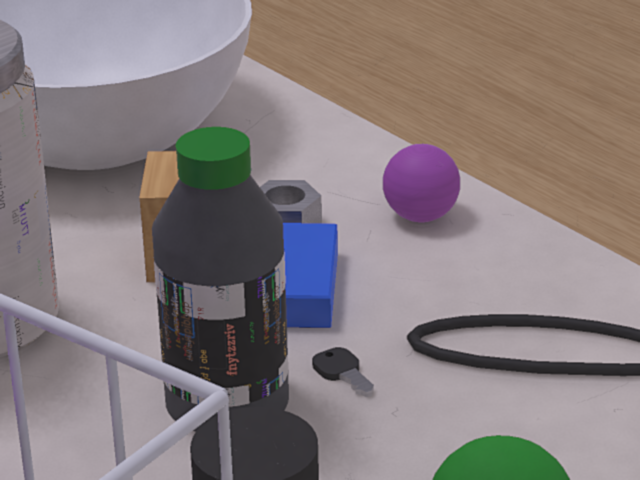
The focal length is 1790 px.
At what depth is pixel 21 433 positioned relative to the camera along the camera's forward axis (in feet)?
2.274

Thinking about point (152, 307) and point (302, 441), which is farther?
point (152, 307)

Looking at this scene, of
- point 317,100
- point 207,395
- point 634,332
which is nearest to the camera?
point 207,395

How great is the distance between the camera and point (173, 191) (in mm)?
730

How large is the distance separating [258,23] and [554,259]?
6.110ft

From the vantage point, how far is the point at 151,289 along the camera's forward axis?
0.863m

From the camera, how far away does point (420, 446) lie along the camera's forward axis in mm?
752

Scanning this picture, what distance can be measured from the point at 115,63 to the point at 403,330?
1.007 ft

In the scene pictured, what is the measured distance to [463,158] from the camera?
2.313 m

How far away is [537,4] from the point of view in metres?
2.741

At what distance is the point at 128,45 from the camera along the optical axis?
1.048 meters

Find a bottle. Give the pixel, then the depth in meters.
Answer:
(221, 276), 0.721 meters

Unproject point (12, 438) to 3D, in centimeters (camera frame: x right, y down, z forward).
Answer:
(-13.1, 8.5, 76.2)

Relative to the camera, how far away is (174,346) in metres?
0.747

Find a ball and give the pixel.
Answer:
(421, 183)

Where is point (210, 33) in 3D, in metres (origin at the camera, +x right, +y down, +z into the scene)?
(-0.063, -0.118, 1.021)

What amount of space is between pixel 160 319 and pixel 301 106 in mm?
307

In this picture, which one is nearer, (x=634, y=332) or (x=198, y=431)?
(x=198, y=431)

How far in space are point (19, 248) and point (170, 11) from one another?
0.289 m
